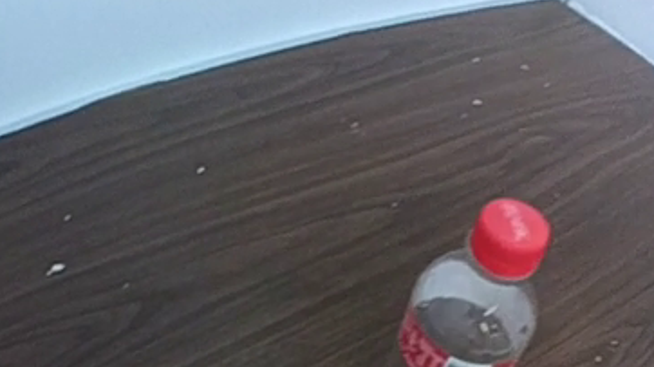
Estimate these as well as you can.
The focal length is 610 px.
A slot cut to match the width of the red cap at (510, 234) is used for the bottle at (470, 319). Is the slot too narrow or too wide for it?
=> too narrow
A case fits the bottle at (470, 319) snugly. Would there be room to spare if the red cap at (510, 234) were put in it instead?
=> yes
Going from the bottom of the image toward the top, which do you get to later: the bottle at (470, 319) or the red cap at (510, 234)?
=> the red cap
